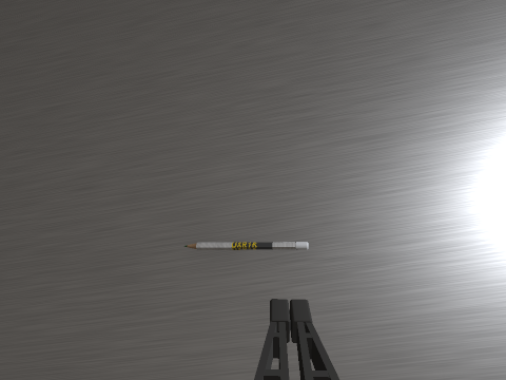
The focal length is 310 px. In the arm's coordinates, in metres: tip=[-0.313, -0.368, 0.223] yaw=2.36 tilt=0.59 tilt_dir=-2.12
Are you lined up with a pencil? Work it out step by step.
Pencil: pixel (251, 246)
Where the gripper would land: (303, 313)
Error right in the picture ≈ -0.051 m
Error up in the picture ≈ 0.063 m
Picture right, in the arm's axes = (cos(yaw), sin(yaw)) = (cos(2.36), sin(2.36)) = (-0.710, 0.704)
Picture up, in the arm's axes = (-sin(yaw), cos(yaw)) = (-0.704, -0.710)
Move = error right × picture right + error up × picture up = -0.051 × (-0.710, 0.704) + 0.063 × (-0.704, -0.710) = (-0.008, -0.081) m
Target = tip + move = (-0.313, -0.368) + (-0.008, -0.081) = (-0.321, -0.449) m
Distance to move = √((-0.008)² + (-0.081)²) = 0.081 m
Lined up (within 0.02 m)? 0.081 ≥ 0.02, so no
